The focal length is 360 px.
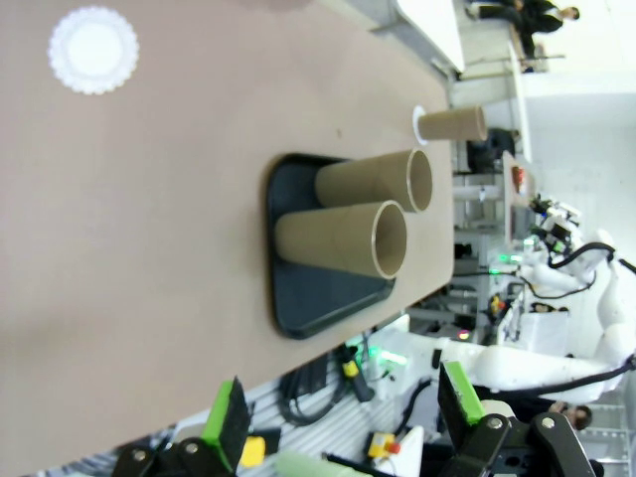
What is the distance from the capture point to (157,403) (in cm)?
34.2

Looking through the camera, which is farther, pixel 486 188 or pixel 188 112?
pixel 486 188

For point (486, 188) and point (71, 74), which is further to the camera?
point (486, 188)

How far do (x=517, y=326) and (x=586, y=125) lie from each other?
108.95 inches

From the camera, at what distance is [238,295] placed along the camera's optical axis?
433 mm

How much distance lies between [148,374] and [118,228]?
15.5cm

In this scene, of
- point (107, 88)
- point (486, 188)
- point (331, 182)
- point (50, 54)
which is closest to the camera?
point (50, 54)

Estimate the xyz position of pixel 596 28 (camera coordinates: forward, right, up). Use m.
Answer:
(2.698, 3.159, 2.454)

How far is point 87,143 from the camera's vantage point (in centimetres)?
28.1

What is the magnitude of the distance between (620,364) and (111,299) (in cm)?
103.4

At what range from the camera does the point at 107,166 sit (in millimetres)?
299

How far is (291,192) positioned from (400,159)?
6.18 inches

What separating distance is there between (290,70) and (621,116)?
4.24m

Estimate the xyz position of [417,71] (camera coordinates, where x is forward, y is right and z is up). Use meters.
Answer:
(0.850, 0.254, 0.448)

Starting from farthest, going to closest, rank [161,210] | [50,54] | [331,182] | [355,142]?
[355,142]
[331,182]
[161,210]
[50,54]

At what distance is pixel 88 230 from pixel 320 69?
425 mm

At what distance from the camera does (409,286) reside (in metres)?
0.81

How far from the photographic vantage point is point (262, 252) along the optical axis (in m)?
0.46

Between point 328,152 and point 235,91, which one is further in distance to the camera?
point 328,152

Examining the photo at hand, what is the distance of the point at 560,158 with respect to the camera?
146.86 inches

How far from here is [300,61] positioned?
50.2cm

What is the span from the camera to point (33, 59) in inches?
8.71

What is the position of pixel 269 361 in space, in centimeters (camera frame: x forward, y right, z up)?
(47.5, -6.9, -16.2)
